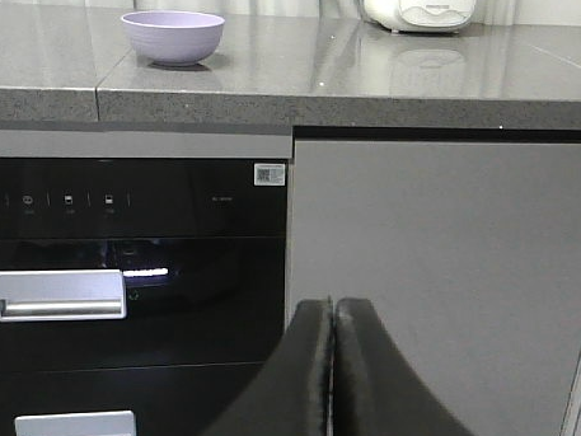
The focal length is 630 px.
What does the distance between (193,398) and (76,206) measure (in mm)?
345

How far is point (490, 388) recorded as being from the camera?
3.224 ft

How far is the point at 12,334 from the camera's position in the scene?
2.897 ft

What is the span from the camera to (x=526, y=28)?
4.199 ft

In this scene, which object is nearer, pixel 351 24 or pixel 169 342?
pixel 169 342

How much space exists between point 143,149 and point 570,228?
0.580 meters

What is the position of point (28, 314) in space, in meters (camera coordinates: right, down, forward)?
(-0.340, 0.125, 0.865)

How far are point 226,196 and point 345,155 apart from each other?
6.31 inches

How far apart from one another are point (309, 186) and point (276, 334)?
0.242 metres

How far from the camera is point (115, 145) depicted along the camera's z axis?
769mm

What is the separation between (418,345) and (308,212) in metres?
0.277

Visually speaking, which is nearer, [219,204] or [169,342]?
[219,204]

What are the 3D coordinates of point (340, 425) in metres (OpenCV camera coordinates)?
(0.007, 0.030, 0.093)

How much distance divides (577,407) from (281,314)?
19.51 inches

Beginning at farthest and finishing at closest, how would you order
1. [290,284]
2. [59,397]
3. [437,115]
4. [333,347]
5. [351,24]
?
[351,24] → [59,397] → [290,284] → [437,115] → [333,347]

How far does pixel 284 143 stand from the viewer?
2.577 feet

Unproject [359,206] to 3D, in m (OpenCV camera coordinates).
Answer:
(0.091, -0.015, 0.830)

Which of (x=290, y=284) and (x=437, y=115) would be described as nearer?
(x=437, y=115)

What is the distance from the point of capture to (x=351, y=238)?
852 mm

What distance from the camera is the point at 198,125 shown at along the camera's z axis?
2.524 ft

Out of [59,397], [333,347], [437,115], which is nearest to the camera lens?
[333,347]

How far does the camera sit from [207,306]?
0.886 meters

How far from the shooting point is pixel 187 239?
837mm
